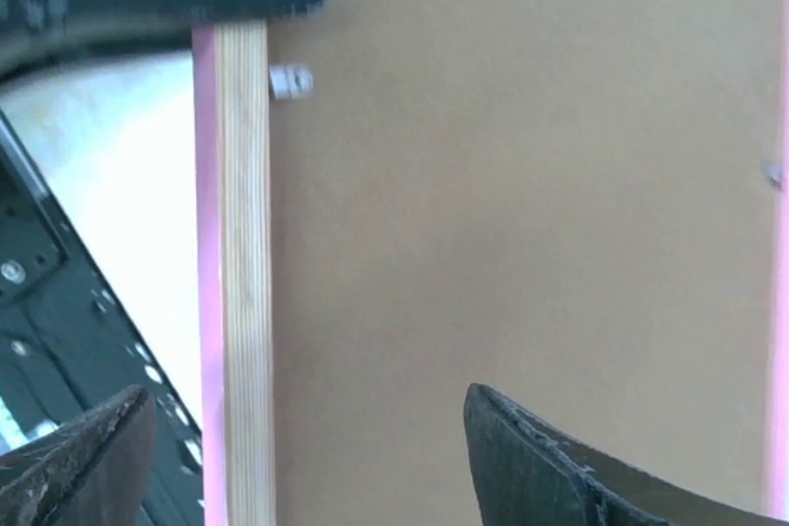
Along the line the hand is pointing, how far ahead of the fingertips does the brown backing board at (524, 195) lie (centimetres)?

10 cm

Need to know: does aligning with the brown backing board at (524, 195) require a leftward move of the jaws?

no

